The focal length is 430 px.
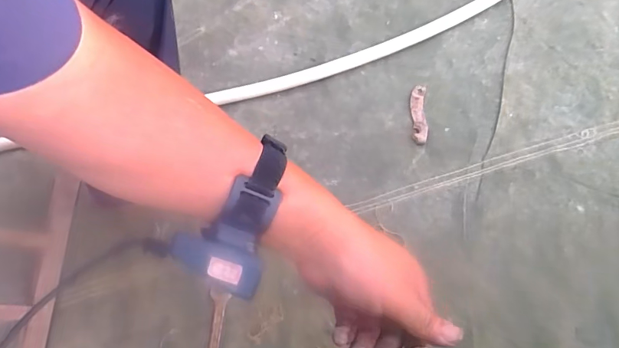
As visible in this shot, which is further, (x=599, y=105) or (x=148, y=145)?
(x=599, y=105)

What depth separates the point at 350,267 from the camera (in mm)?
318

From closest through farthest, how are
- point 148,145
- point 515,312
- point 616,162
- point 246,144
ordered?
point 148,145
point 246,144
point 515,312
point 616,162

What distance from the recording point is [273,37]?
73.0cm

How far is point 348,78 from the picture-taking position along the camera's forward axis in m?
0.69

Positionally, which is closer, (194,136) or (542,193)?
(194,136)

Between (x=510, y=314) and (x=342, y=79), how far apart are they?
1.382ft

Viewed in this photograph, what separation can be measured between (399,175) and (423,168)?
38 millimetres

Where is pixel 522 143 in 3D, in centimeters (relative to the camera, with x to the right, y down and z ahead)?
(32.0, -4.6, 64.5)

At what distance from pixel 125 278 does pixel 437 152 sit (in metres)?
0.49

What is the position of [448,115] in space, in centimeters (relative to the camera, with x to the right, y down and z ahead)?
(21.7, -9.1, 66.9)

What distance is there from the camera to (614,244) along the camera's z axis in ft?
1.93

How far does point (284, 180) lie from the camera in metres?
0.32

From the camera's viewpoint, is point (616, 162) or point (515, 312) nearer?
point (515, 312)

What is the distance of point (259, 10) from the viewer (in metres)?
0.74

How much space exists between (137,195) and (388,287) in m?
0.19

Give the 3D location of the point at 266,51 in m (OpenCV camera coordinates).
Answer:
(-0.073, -0.205, 0.721)

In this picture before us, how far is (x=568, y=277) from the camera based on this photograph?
0.58m

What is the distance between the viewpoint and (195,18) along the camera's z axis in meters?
0.74

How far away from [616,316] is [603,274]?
0.05 metres

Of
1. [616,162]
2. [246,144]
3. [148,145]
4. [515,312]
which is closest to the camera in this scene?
[148,145]

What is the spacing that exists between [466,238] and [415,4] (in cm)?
39.9

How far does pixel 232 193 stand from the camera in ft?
0.99
